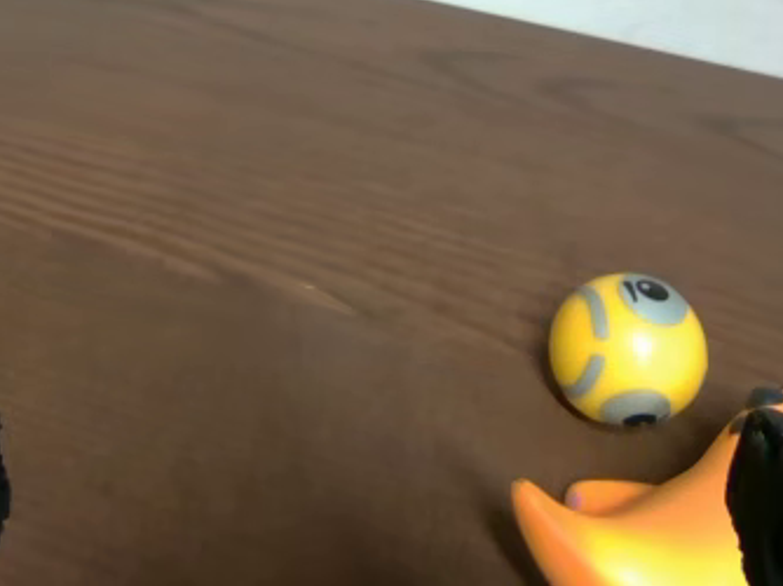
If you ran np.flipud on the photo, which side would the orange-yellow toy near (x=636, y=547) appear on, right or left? Right
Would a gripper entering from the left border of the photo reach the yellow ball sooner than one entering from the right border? No
